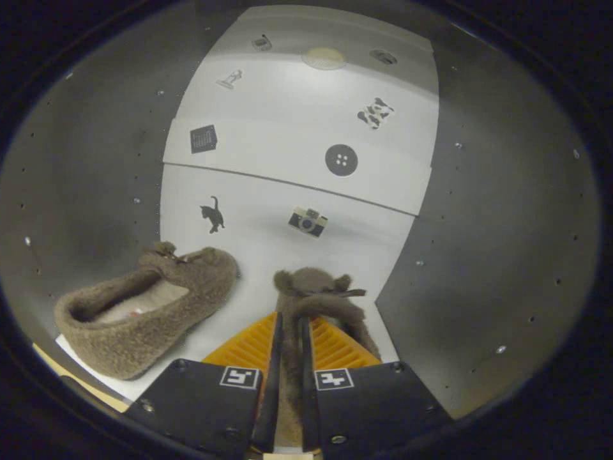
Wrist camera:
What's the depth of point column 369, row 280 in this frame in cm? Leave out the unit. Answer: 26.7
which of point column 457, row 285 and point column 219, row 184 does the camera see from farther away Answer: point column 219, row 184
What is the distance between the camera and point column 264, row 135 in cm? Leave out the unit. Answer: 21.1
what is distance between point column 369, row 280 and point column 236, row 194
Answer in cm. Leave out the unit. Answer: 21.6
